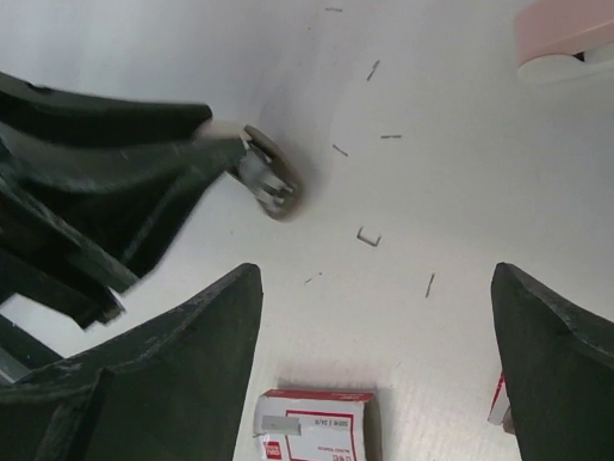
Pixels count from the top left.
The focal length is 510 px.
Point (549, 91) appears at a camera distance of 22.1cm.
Point (79, 55) appears at a camera distance of 46.1cm.
Point (433, 436) appears at a camera distance of 24.0cm.
